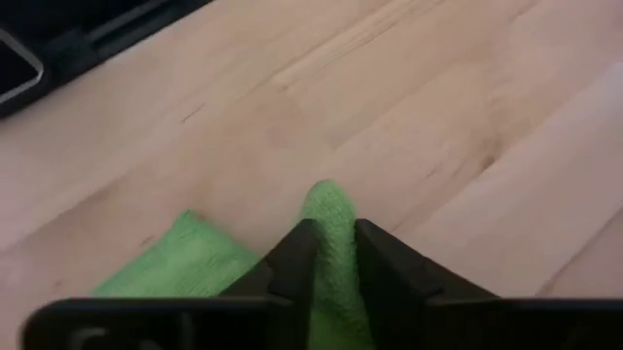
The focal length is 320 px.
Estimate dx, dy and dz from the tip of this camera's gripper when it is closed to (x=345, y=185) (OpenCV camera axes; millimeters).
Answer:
(5, -15, 25)

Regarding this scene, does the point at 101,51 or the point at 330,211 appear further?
the point at 101,51

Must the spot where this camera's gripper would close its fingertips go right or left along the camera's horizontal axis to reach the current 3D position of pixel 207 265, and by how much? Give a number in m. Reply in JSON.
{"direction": "left", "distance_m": 0.047}

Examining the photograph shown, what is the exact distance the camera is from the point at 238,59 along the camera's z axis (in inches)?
6.04

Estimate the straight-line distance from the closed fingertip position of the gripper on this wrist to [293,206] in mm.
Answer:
28

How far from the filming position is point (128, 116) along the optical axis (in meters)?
0.14

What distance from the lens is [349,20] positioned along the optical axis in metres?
0.16

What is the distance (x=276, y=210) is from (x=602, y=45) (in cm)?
17.9

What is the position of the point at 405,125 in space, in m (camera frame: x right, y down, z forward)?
(0.044, -0.023, 0.142)

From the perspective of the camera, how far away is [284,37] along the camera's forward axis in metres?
0.16

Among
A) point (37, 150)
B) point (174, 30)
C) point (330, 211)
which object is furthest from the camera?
point (174, 30)

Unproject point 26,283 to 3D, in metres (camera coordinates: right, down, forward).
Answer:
(-0.109, 0.041, 0.122)

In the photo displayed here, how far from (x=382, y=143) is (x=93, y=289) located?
5.14 inches

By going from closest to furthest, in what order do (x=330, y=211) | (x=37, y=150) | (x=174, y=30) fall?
(x=330, y=211), (x=37, y=150), (x=174, y=30)

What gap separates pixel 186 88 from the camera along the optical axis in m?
0.15

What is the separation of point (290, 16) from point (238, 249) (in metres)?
0.12

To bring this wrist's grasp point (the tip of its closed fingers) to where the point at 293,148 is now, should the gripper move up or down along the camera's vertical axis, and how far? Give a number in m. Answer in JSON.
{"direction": "up", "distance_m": 0.031}

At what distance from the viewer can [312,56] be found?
0.15 meters

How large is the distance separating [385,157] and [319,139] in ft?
0.10

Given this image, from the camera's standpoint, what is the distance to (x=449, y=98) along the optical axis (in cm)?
14.7

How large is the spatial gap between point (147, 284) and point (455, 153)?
13.5 centimetres

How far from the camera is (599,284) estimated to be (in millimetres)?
121

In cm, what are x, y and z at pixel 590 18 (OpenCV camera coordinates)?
(14.4, -8.1, 16.1)

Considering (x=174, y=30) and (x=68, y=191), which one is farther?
(x=174, y=30)

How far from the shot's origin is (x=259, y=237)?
0.13 metres

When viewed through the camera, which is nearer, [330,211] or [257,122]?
[330,211]

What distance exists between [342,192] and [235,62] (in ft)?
0.27
